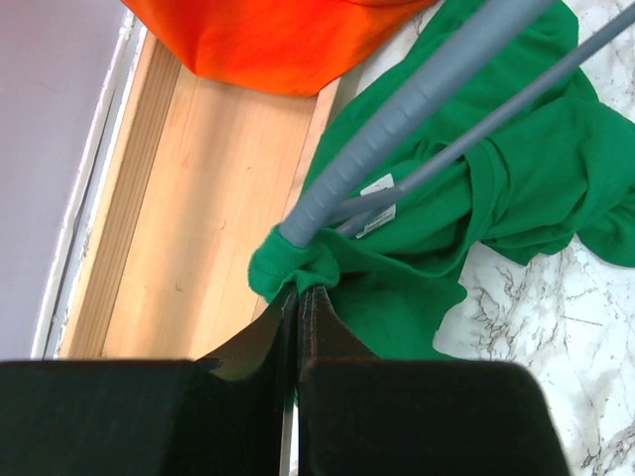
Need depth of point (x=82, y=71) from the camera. About 0.492 meters.
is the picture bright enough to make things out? yes, it's well lit
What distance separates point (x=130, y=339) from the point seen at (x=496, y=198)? The distance is about 0.437 meters.
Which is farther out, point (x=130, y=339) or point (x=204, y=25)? Point (x=130, y=339), I'd say.
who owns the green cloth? can't tell from the photo
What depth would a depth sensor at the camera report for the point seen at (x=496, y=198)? Roughly 0.266 meters.
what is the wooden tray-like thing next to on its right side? it's next to a green piece of fabric lying on a marble-patterned surface.
